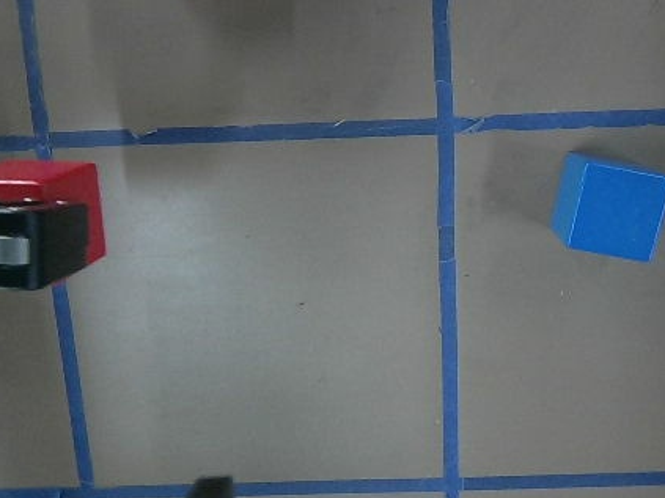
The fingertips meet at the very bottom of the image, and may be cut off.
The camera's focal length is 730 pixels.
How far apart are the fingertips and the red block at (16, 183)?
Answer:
24.5 cm
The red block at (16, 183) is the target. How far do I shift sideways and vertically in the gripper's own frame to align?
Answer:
Left 17.6 cm and up 5.9 cm
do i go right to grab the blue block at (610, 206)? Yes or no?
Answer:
Yes
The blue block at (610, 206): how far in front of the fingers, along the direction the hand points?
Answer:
24.3 cm
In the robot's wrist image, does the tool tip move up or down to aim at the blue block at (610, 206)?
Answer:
Up
